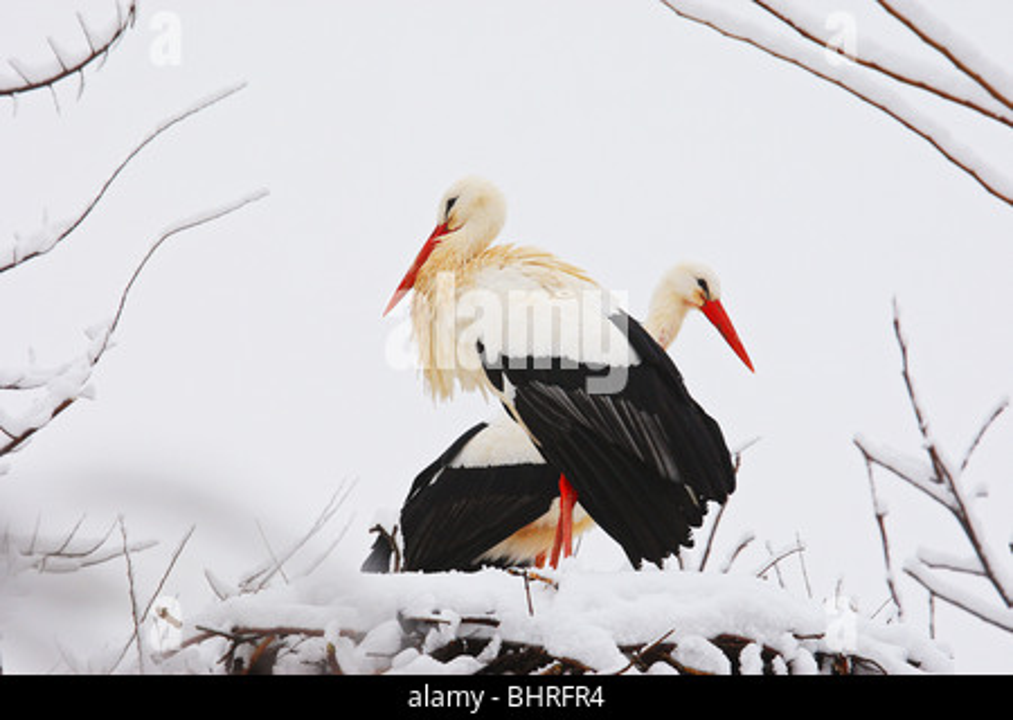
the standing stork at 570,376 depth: 3.0 meters
